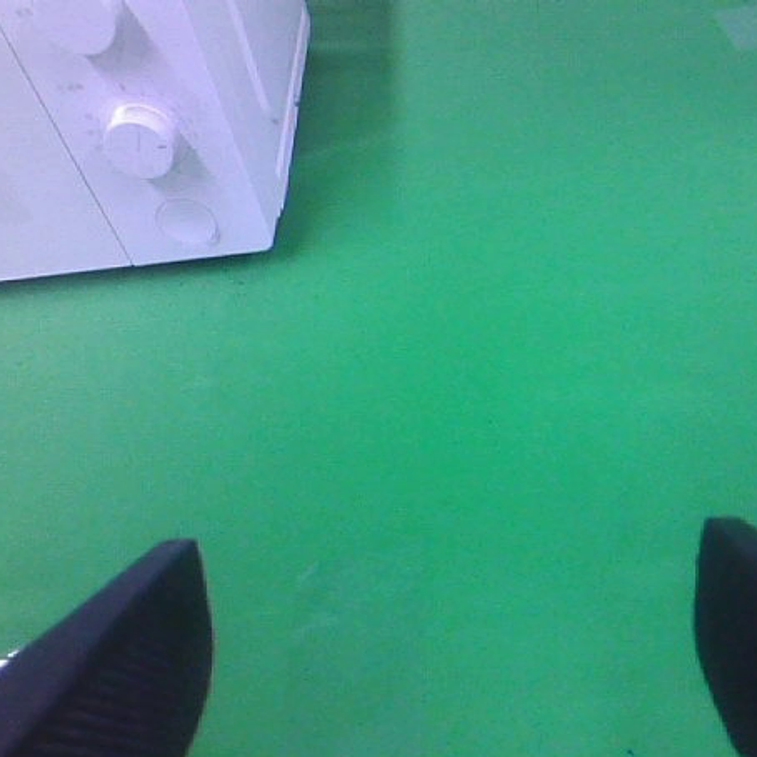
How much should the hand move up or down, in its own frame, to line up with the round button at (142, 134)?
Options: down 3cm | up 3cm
up 3cm
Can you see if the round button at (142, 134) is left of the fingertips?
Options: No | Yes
Yes
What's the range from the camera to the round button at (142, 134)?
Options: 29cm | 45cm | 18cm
45cm
